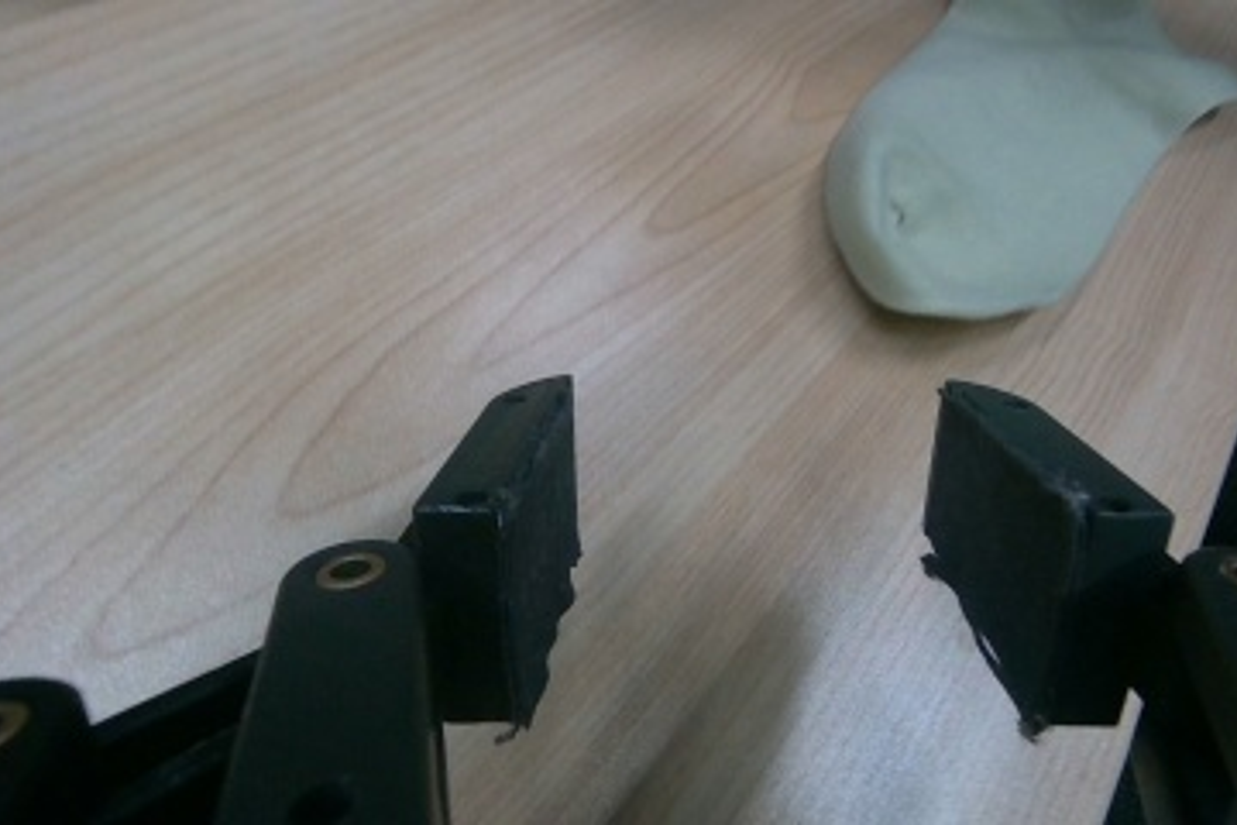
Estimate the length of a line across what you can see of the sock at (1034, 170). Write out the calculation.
Real span ≈ 7.4 cm
Endpoints: (907, 59), (1109, 236)
Span in pixels = √((1109 − 907)² + (236 − 59)²) = 269 px
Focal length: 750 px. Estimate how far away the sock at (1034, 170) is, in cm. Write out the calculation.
Depth = focal length × real span / span in pixels = 750 × 7.4 / 269 = 20.6 cm
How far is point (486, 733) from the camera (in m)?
0.103
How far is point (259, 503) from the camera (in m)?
0.113
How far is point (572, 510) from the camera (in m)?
0.095
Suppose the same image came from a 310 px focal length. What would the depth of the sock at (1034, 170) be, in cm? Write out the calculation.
Depth = focal length × real span / span in pixels = 310 × 7.4 / 269 = 8.5 cm
